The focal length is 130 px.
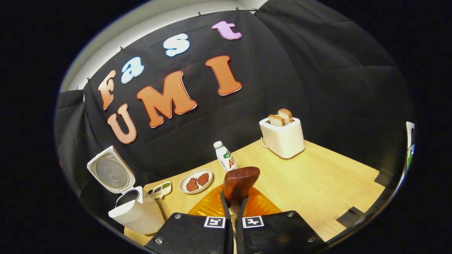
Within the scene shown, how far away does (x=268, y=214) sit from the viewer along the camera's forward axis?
6.7cm

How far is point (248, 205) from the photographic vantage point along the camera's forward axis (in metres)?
0.084

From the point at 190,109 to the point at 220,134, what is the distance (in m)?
0.264

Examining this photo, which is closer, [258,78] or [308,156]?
[308,156]

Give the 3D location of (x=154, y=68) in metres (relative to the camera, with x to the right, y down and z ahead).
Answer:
(-0.484, -0.443, 0.627)

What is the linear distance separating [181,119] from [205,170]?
1.257 feet

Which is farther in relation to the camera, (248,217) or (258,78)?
(258,78)

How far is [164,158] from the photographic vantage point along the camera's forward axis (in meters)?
0.786

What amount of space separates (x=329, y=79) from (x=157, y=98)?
42.32 inches

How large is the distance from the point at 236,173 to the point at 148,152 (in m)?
0.901

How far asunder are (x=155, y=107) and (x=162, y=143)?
283 mm

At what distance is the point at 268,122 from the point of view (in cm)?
52.9

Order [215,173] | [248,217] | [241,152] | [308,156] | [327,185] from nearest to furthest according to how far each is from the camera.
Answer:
[248,217] → [327,185] → [308,156] → [215,173] → [241,152]

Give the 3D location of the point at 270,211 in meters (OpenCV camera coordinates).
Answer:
(0.035, 0.077, 0.071)

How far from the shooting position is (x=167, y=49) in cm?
60.3

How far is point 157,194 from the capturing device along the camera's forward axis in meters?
0.537

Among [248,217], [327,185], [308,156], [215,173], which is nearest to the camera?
[248,217]

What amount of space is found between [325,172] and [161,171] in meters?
1.024

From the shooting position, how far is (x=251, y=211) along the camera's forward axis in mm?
74

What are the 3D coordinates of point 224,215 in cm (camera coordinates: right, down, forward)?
(-0.2, 7.6, 7.0)

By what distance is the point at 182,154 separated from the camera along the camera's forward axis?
0.794 metres

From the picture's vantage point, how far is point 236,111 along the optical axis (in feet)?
2.510
